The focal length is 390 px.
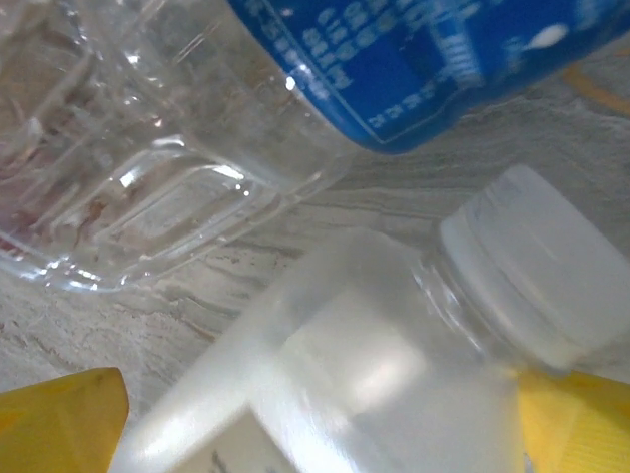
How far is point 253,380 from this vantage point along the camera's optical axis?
12.4 centimetres

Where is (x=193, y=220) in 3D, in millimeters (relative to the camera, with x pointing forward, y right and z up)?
(128, -40, 5)

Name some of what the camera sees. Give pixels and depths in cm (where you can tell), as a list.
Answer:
- clear dark-blue-labelled bottle [244, 106]
- frosted white-capped bottle [375, 387]: 11.0 cm

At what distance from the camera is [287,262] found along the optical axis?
0.119 meters

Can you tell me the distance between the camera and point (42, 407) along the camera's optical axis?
0.071 meters

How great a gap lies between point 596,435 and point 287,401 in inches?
3.10

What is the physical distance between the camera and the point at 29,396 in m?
0.076

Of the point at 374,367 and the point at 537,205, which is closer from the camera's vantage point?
the point at 537,205

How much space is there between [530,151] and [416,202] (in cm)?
2.8

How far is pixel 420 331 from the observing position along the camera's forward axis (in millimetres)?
105

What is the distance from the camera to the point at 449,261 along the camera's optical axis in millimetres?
99

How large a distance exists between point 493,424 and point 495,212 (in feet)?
0.198

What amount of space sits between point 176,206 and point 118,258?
3.7cm

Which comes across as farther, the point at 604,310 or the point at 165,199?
the point at 165,199

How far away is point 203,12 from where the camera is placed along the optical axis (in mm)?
106

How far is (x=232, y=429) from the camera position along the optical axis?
131 mm

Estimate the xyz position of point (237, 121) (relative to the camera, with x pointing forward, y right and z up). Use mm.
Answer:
(111, -22, 33)
